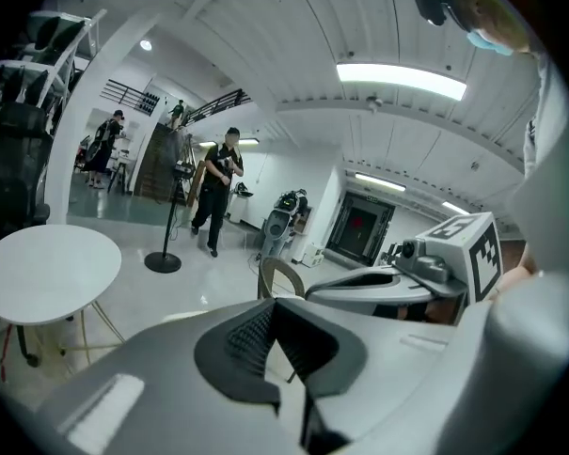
(1) Tell me the distance from the viewpoint to pixel (270, 179).
Solution: 3.67m
(2) At what distance from the camera does pixel (372, 114) appear?
Solution: 1.44m
(3) For this image, is pixel (147, 242) less than 2.7m away from the camera? Return a boolean.
Solution: True
(4) Is it more than 4m from the camera to the person at pixel (217, 188)? Return a boolean.
Solution: False
(5) Could you estimate how far pixel (304, 146) is from the camera?
Solution: 3.31m
